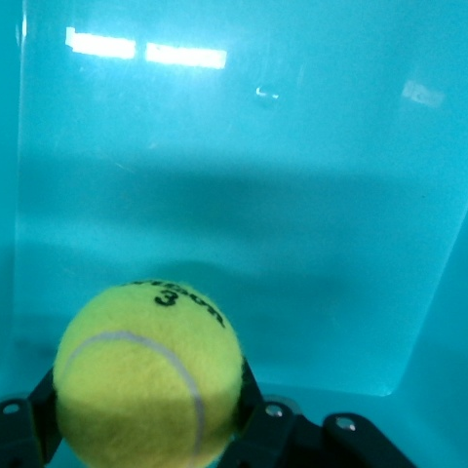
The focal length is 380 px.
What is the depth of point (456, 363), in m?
0.181
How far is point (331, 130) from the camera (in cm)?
17.1
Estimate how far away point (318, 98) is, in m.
0.167
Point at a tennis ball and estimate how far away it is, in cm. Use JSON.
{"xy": [146, 370], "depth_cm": 10.7}
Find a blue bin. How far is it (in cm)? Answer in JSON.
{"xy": [281, 156], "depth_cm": 17.5}
